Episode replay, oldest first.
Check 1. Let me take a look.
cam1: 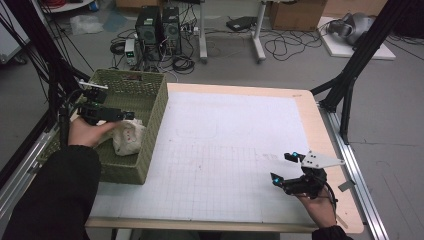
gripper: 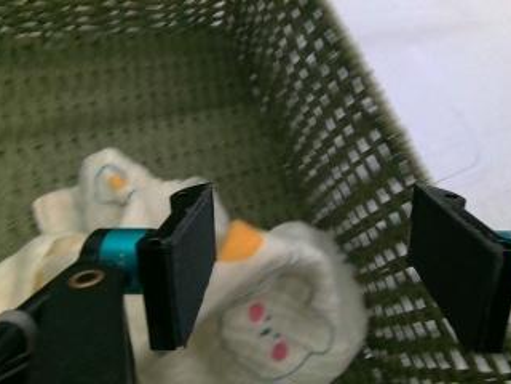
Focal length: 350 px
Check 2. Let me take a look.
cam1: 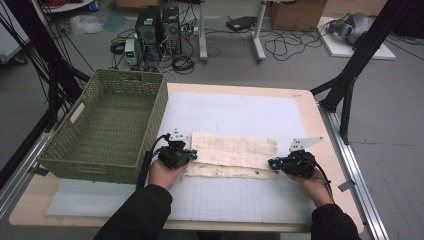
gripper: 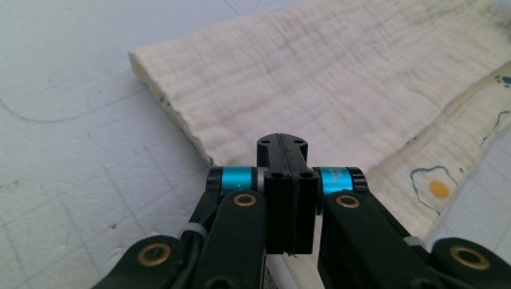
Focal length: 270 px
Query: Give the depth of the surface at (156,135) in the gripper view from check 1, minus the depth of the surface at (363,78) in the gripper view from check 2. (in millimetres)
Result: 70 mm.
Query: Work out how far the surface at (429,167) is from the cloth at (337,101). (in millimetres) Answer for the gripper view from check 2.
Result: Approximately 64 mm.
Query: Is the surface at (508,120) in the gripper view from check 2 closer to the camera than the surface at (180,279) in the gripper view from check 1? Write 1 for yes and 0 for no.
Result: 0
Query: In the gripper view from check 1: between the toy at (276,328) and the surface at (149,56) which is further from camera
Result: The surface at (149,56).
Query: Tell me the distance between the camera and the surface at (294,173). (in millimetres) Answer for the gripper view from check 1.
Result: Approximately 245 mm.
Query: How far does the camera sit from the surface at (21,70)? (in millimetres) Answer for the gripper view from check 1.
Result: Approximately 249 mm.
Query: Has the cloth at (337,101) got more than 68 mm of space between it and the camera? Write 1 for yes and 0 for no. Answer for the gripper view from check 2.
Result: 1
